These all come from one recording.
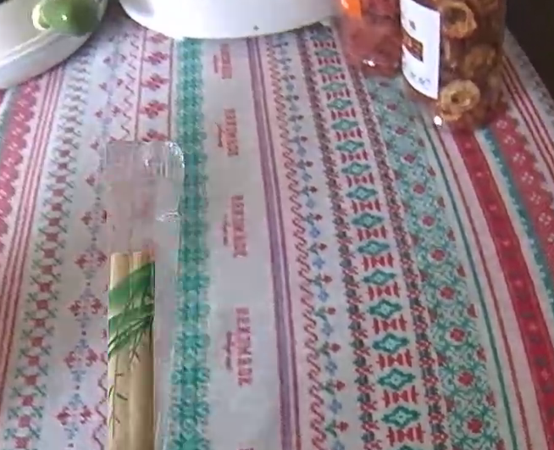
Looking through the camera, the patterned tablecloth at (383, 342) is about 28.2 cm away.
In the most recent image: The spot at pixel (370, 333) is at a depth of 28.5 cm.
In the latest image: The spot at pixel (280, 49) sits 42.8 cm from the camera.
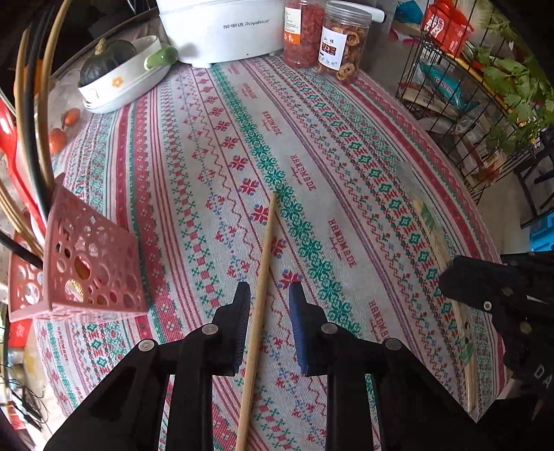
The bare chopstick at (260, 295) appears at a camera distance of 14.6 cm.
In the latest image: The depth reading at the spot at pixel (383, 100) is 22.5 cm.
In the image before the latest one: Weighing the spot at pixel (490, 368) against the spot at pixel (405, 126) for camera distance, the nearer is the spot at pixel (490, 368).
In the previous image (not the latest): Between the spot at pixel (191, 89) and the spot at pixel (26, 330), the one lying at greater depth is the spot at pixel (191, 89).
